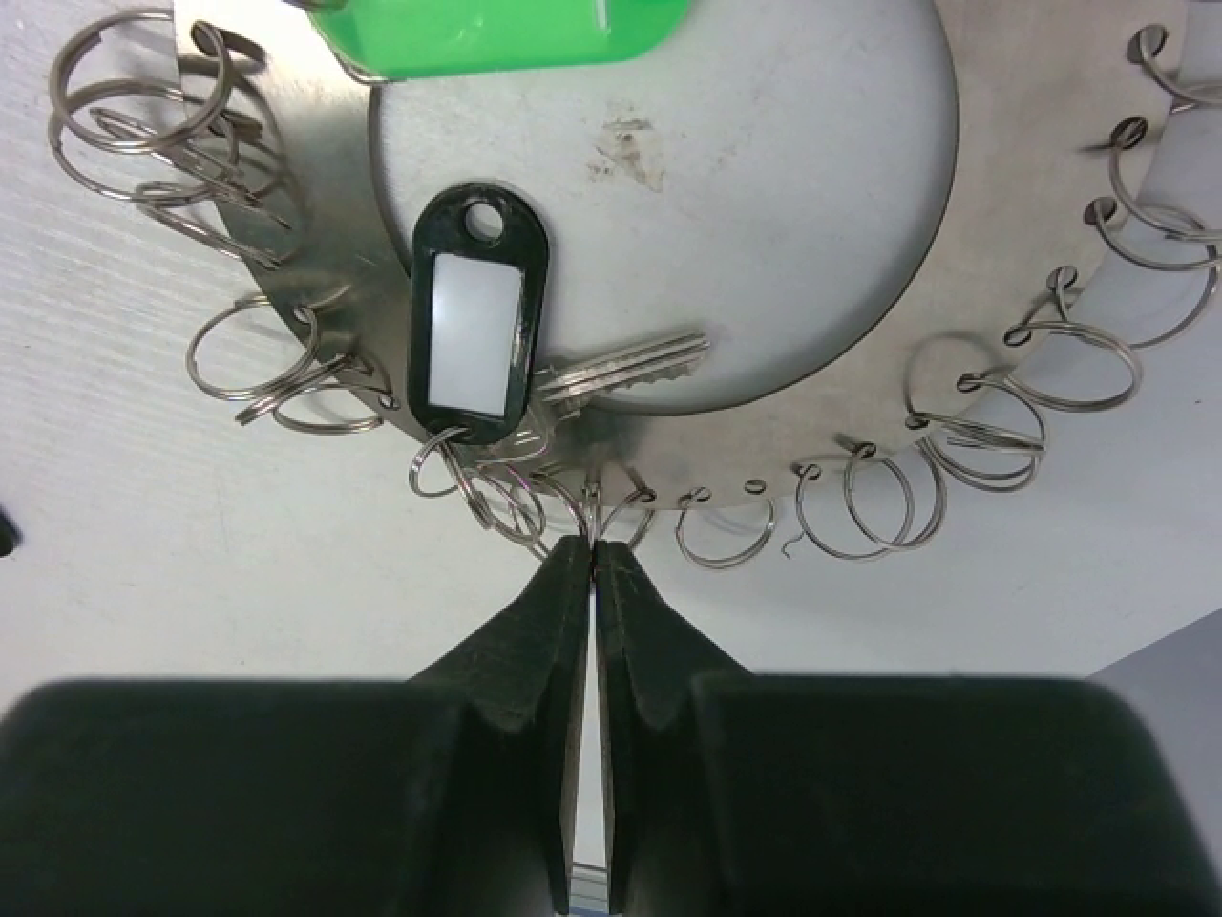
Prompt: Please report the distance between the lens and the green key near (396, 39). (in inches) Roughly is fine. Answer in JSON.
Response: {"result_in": 4}

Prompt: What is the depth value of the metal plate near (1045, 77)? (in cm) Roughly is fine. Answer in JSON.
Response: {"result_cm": 10}

